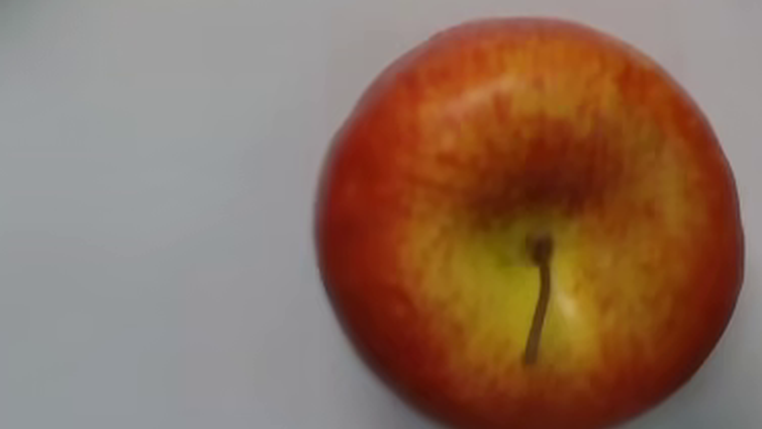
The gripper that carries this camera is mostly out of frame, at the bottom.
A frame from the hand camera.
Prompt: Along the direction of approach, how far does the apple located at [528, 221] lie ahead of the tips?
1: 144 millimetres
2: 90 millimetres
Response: 2

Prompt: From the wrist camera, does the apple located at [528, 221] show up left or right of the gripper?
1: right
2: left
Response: 1

